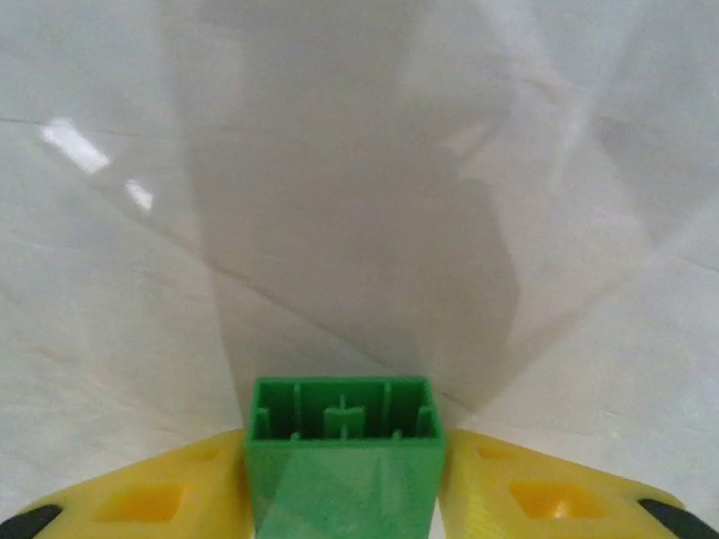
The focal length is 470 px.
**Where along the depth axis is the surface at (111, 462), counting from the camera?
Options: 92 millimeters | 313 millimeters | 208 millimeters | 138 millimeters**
92 millimeters

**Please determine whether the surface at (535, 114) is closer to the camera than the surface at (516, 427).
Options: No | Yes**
Yes

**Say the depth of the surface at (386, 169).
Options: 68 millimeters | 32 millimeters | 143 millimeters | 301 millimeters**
68 millimeters

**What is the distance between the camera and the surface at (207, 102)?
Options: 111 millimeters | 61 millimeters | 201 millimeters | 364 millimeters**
61 millimeters

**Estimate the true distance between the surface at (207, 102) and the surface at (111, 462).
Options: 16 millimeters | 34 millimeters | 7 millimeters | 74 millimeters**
74 millimeters

